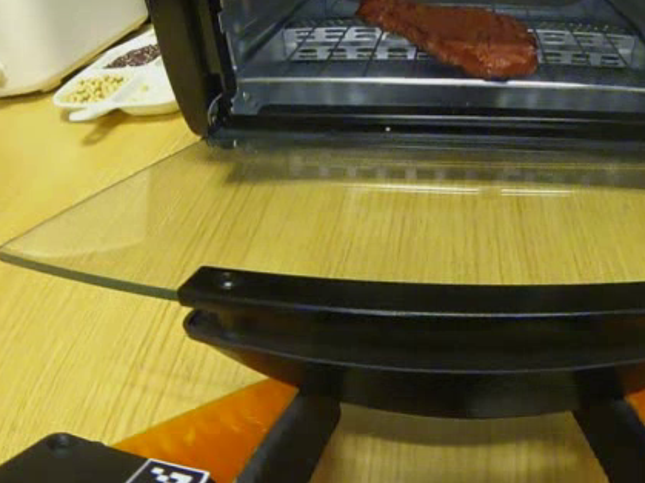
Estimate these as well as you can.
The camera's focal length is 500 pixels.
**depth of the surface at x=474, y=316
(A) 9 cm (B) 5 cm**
A

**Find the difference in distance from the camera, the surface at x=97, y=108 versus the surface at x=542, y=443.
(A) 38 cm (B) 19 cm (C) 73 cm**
B

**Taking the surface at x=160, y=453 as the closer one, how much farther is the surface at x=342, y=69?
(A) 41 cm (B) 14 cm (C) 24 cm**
B

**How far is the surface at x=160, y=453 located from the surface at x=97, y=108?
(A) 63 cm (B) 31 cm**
B

